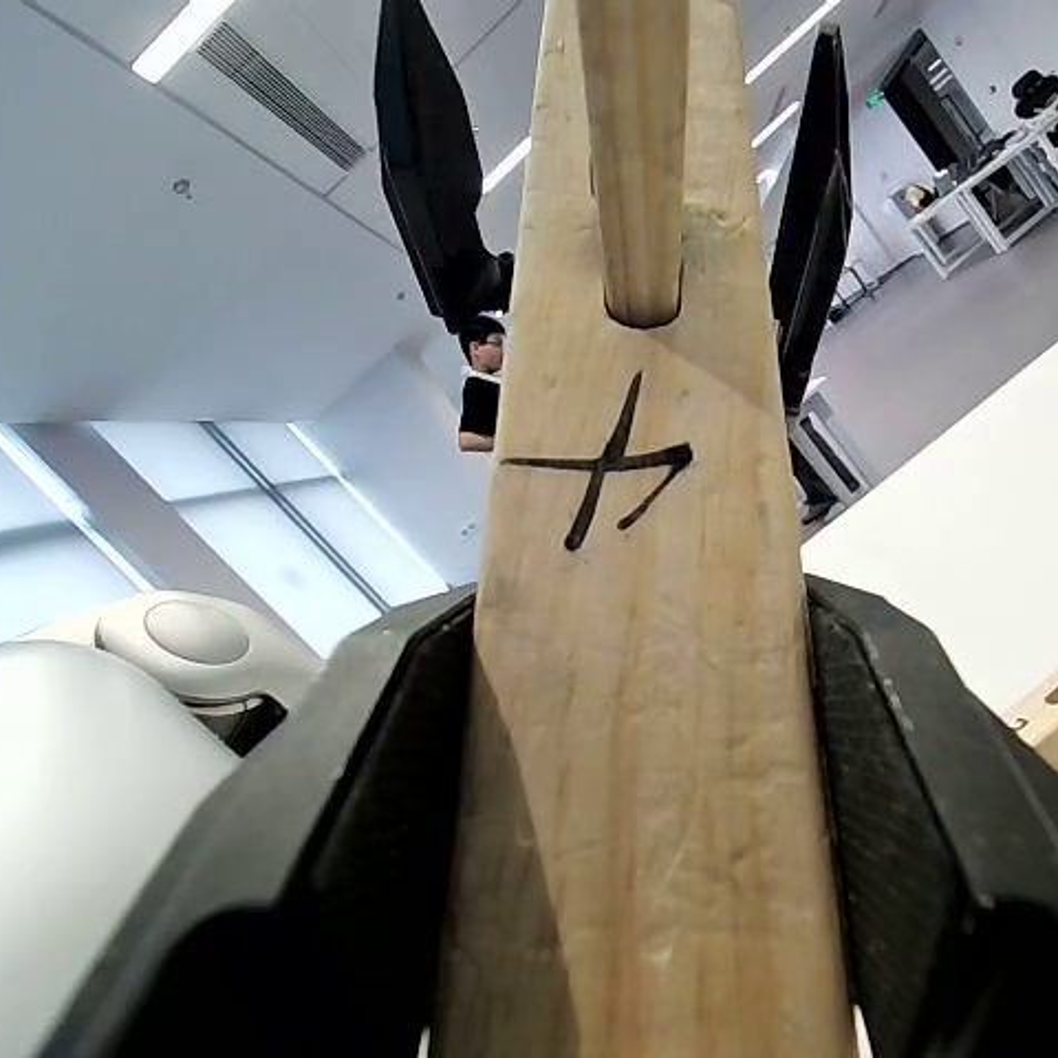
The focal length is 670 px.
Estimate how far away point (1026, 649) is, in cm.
38.2
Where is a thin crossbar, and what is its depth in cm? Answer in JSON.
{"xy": [633, 155], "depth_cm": 8.3}
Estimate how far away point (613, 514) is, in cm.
9.0
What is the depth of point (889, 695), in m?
0.06
